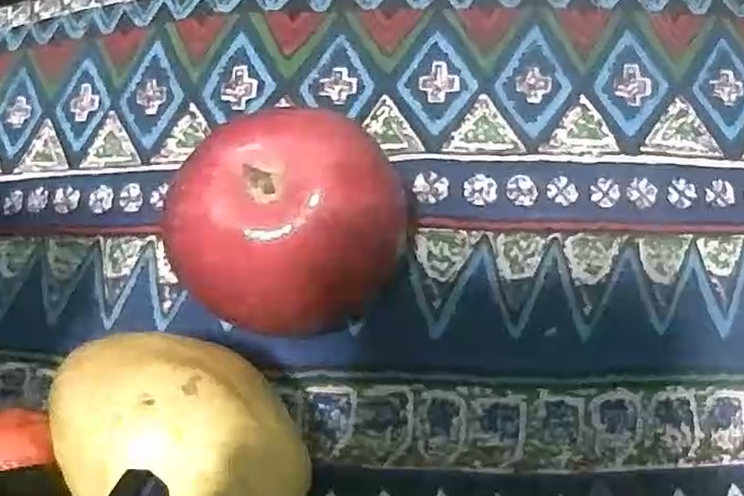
<question>Can the hand, opened 4 in, get around the large dark red apple at (286, 216)? True or false?</question>
<answer>true</answer>
